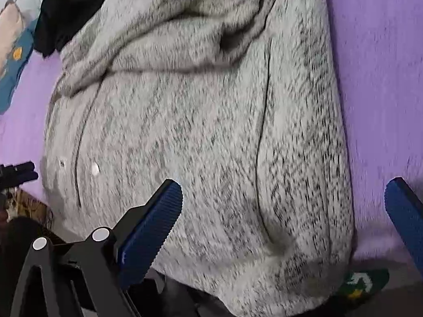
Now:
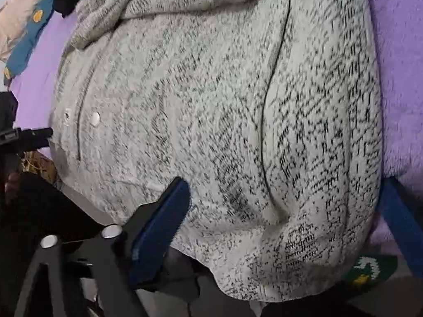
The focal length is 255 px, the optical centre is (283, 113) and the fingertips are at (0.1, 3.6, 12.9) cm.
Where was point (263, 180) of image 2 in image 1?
[261, 223]
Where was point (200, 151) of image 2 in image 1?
[205, 202]
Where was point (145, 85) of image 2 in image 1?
[143, 142]
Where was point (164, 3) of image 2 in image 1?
[152, 62]
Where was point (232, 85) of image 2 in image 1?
[227, 146]
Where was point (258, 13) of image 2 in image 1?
[241, 78]
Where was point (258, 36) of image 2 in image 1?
[244, 102]
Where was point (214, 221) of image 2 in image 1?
[220, 256]
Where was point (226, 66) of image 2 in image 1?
[219, 128]
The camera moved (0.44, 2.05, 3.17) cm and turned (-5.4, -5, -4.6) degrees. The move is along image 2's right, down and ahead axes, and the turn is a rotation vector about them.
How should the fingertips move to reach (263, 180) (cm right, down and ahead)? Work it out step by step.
Match in image 1: (261, 223)
Lens distortion: too large to triangulate
Depth ≈ 12.1 cm
Right of the camera = (x - centre x) · depth / focal length = (263 - 283) · 12.1 / 255 = -0.9 cm
Down from the camera = (y - centre y) · depth / focal length = (180 - 113) · 12.1 / 255 = 3.2 cm
Offset = (right, down, depth) - fingertips = (-0.9, 3.2, 12.1) - (0.1, 3.6, 12.9) = (-1.0, -0.4, -0.8) cm
Is that point where the fingertips would close? yes
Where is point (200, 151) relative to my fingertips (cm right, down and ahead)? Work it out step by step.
Match in image 1: (205, 202)
Lens distortion: too large to triangulate
Depth ≈ 14.7 cm
Right of the camera ≈ -5.0 cm
Down from the camera ≈ 2.3 cm
Offset = (right, down, depth) - fingertips = (-5.0, 2.3, 14.7) - (0.1, 3.6, 12.9) = (-5.1, -1.3, 1.8) cm
Is that point where the fingertips would close? no
